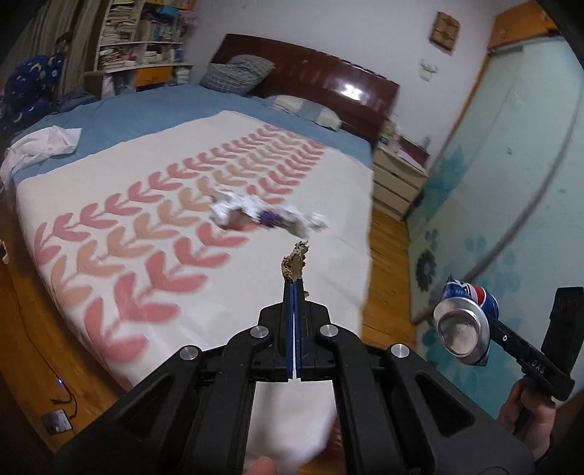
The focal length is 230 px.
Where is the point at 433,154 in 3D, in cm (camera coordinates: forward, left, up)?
(164.5, -129.1, 73.1)

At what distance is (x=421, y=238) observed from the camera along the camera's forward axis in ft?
4.58

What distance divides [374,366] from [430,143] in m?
2.15

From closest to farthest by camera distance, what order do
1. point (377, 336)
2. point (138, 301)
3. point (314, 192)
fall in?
point (138, 301) < point (314, 192) < point (377, 336)

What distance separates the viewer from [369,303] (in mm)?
1044

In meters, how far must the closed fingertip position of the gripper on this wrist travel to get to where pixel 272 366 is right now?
0.07

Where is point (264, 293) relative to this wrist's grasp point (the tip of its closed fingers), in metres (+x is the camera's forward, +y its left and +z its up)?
(0.200, 0.041, -0.054)

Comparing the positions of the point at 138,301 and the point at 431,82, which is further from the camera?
the point at 431,82

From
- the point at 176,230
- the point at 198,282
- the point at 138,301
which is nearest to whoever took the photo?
the point at 138,301

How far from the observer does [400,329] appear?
0.98 metres

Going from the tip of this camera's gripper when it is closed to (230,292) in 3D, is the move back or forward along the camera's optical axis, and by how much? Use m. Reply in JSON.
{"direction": "forward", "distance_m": 0.179}

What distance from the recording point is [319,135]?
1.22 metres

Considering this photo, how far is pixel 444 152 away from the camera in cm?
154.1

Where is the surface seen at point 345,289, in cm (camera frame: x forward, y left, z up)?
(41.1, -10.2, -10.5)

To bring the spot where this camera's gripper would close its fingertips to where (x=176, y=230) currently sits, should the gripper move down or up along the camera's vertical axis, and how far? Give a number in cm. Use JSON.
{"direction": "up", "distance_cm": 4.3}

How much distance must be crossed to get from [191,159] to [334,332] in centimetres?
67.5

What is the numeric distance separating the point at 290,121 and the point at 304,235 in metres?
1.08

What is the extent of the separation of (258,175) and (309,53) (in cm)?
164.3

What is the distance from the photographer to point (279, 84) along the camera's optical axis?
161.9 centimetres

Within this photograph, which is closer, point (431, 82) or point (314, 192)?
point (314, 192)

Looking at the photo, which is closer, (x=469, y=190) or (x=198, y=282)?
(x=198, y=282)

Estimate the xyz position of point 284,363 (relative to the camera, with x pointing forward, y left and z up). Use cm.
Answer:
(6.7, 0.2, -4.3)

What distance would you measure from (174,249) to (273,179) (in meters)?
0.40

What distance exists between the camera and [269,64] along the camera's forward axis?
60.23 inches

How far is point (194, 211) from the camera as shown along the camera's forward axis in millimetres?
446

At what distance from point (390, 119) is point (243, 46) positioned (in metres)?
1.54

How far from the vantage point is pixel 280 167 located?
73.6 cm
